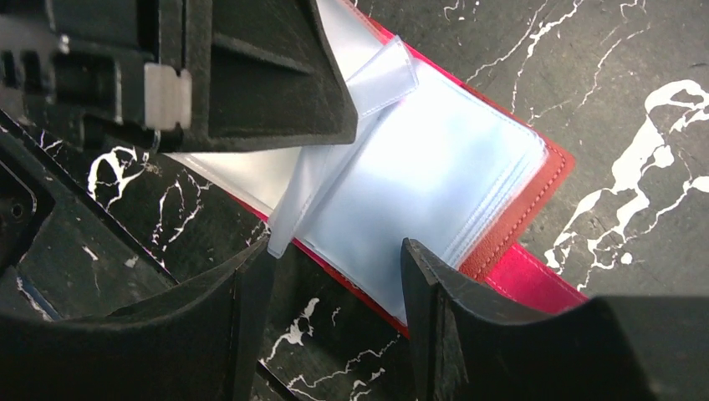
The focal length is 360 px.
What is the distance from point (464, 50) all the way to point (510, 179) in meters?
0.062

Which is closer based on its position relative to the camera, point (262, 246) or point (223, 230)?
point (262, 246)

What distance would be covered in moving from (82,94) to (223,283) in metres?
0.056

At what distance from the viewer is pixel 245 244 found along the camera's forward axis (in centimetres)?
18.1

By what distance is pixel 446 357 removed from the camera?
79 millimetres

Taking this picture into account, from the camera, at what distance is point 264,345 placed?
178mm

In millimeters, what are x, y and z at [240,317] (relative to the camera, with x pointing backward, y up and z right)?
(-102, -32, -32)

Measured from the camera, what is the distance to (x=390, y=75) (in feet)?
0.488

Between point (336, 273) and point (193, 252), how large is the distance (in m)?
0.078

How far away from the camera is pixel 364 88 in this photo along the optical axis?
149 millimetres

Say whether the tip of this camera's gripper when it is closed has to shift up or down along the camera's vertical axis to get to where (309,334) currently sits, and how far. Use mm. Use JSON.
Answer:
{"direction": "down", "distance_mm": 45}

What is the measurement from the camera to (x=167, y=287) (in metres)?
0.193

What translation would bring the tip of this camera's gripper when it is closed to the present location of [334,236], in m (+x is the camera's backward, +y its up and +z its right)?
(-0.007, 0.004, -0.001)

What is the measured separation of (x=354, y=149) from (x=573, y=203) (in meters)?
0.095

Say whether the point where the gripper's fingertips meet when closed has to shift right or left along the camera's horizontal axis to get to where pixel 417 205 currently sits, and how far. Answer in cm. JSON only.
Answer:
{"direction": "right", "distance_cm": 3.4}

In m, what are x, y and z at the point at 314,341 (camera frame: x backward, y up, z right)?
(-0.173, -0.066, -0.019)

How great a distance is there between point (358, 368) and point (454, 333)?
110 mm

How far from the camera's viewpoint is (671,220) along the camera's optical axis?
14.3cm

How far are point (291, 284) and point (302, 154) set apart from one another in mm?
65

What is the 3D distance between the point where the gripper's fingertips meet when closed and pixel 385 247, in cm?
2.1

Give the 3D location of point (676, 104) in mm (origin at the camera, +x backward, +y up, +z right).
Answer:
(-143, 40, 128)

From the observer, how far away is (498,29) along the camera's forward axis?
0.157m

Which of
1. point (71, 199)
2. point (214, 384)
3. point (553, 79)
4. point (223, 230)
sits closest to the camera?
point (214, 384)

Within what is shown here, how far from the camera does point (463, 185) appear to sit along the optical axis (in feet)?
0.489

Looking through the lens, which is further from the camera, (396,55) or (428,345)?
(396,55)

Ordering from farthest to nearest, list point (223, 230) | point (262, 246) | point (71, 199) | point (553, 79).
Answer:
point (71, 199) > point (223, 230) > point (553, 79) > point (262, 246)

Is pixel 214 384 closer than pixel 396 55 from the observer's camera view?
Yes
